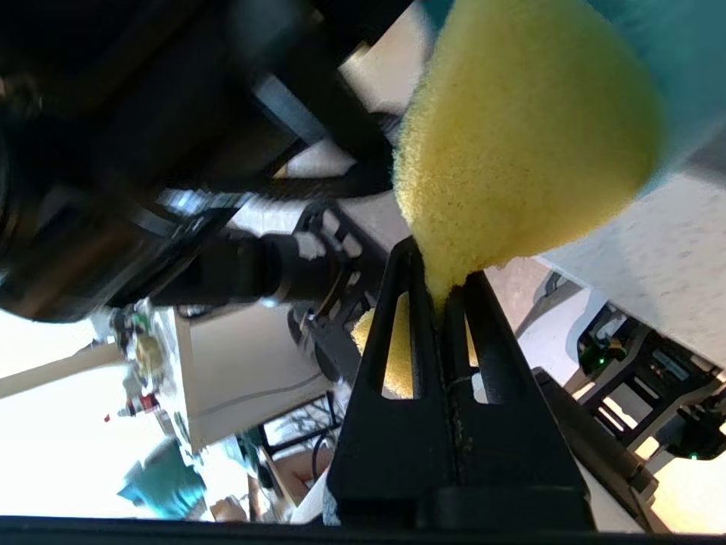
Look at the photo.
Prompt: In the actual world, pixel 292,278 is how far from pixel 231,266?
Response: Approximately 2.8 inches.

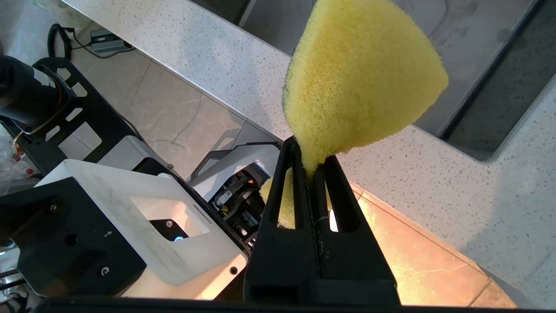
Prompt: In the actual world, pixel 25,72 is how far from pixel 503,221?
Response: Approximately 25.3 inches.

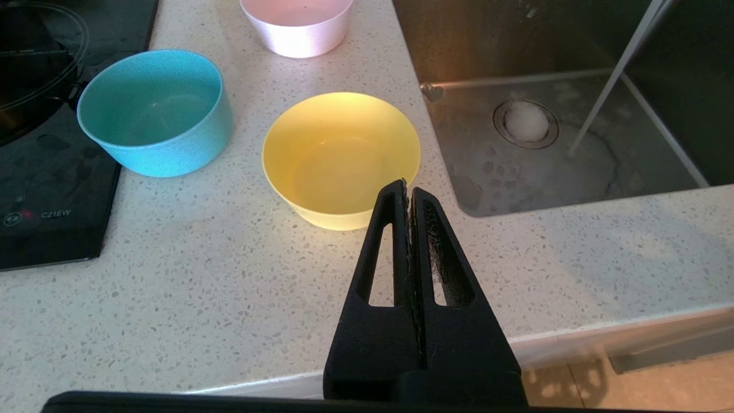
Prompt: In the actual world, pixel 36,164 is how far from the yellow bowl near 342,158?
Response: Approximately 10.7 inches.

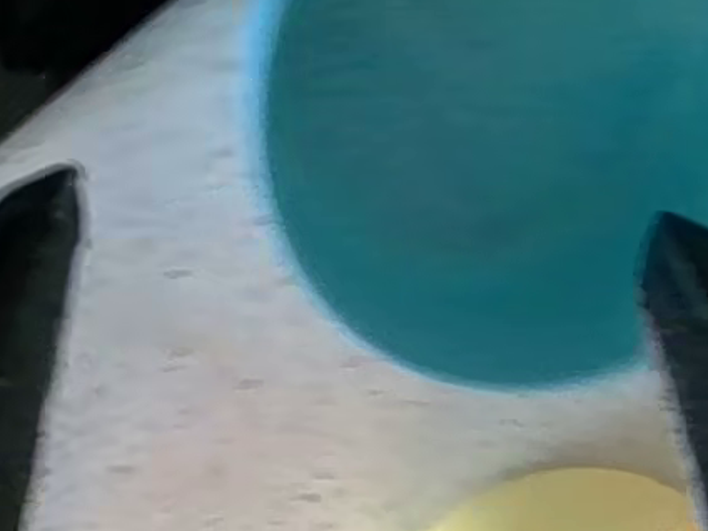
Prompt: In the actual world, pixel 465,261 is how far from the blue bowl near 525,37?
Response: Approximately 2.0 inches.

